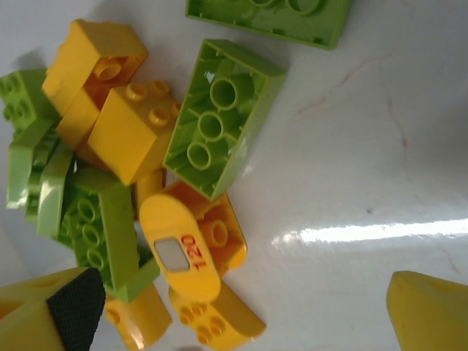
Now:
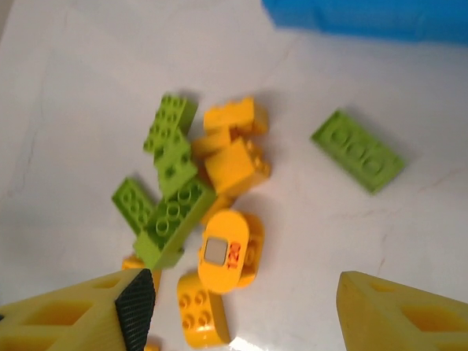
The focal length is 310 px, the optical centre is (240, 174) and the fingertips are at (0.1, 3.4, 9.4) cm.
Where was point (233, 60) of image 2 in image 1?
out of view
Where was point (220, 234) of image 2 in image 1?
[164, 233]
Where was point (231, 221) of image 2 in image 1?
[164, 210]
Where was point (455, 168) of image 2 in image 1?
out of view
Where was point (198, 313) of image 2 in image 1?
[208, 322]
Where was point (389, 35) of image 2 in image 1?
out of view
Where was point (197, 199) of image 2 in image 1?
[99, 207]
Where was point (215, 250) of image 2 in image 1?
[170, 255]
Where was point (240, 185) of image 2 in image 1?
[152, 158]
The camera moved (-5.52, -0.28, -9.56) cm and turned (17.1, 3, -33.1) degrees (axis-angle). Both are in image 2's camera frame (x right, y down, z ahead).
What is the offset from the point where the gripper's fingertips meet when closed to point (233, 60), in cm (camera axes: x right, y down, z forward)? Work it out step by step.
Same point in image 1: out of view, so can't triangulate
Depth by eye ≈ 30.5 cm
Right of the camera = (x - centre x) × depth / focal length = (233 - 240) × 30.5 / 310 = -0.7 cm
Down from the camera = (y - centre y) × depth / focal length = (60 - 174) × 30.5 / 310 = -11.2 cm
Offset = (right, down, depth) - fingertips = (-0.7, -11.2, 30.5) - (0.1, 3.4, 9.4) = (-0.8, -14.6, 21.1) cm
Between the fingers? no
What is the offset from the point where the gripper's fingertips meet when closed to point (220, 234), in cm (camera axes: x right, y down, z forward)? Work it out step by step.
Same point in image 1: (164, 233)
Lens distortion: small
Without the rotation = (164, 233) rotated by (-17.1, -3, 33.1) degrees = (90, 270)
Shift in x = 90 - 220 = -130 px
Pixels from centre = 90 - 240 = -150 px
Depth = (focal length × move right - pixels from centre × move ahead) / shift = (310 × (-5.52) - (-150) × (-9.56)) / (-130) = (-1711.2 - 1434) / (-130) = -3145.2 / (-130) = 24.2 cm
Right of the camera = (x - centre x) × depth / focal length = (220 - 240) × 24.2 / 310 = -1.6 cm
Down from the camera = (y - centre y) × depth / focal length = (234 - 174) × 24.2 / 310 = 4.7 cm
Offset = (right, down, depth) - fingertips = (-1.6, 4.7, 24.2) - (0.1, 3.4, 9.4) = (-1.7, 1.3, 14.8) cm
Between the fingers? no
